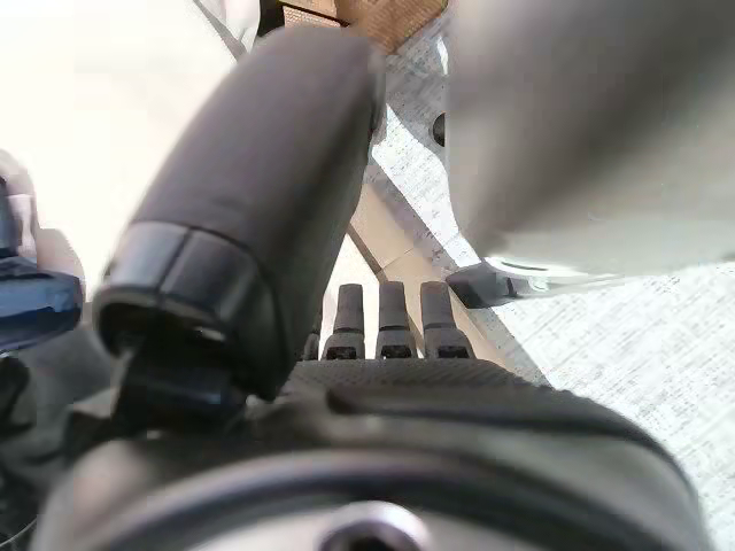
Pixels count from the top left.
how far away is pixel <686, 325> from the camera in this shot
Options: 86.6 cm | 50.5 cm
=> 50.5 cm
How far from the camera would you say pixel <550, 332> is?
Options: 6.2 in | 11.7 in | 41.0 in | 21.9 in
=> 21.9 in
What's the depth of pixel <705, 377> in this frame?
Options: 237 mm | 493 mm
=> 493 mm
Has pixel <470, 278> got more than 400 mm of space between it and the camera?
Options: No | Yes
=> Yes
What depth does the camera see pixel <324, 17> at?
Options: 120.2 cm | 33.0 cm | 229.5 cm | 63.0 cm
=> 63.0 cm
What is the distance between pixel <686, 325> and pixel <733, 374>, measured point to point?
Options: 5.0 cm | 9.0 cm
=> 9.0 cm
